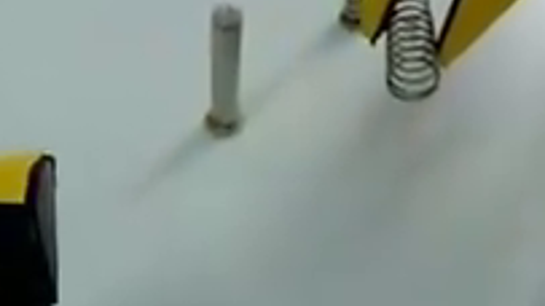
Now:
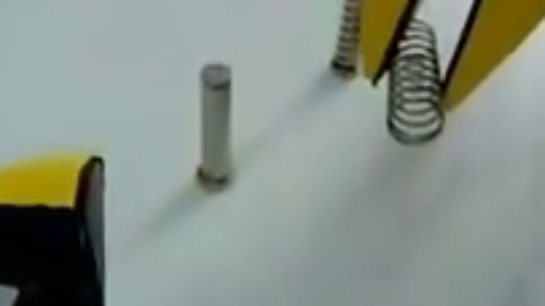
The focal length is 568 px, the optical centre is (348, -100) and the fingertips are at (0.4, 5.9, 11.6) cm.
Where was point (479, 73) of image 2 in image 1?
[471, 34]
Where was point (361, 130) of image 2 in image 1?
[363, 84]
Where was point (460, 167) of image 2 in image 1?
[457, 124]
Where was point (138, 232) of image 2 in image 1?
[143, 178]
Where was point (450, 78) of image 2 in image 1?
[444, 38]
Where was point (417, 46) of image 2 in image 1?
[413, 8]
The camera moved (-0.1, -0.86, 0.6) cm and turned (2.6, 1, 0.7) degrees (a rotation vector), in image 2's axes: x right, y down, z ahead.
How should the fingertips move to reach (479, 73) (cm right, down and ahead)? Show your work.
Same point in image 1: (471, 34)
Lens distortion: too large to triangulate
Depth by eye ≈ 15.7 cm
Right of the camera ≈ 3.8 cm
Down from the camera ≈ 5.0 cm
From the fingertips = (right, down, depth) - fingertips = (3.8, 5.0, 15.7) - (0.4, 5.9, 11.6) = (3.4, -0.9, 4.1) cm
Is that point where the fingertips would close? no
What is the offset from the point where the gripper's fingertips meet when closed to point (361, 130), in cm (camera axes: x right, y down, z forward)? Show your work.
Same point in image 1: (363, 84)
Lens distortion: too large to triangulate
Depth by eye ≈ 25.0 cm
Right of the camera ≈ 0.6 cm
Down from the camera ≈ 10.7 cm
From the fingertips = (right, down, depth) - fingertips = (0.6, 10.7, 25.0) - (0.4, 5.9, 11.6) = (0.2, 4.8, 13.4) cm
Is that point where the fingertips would close? no
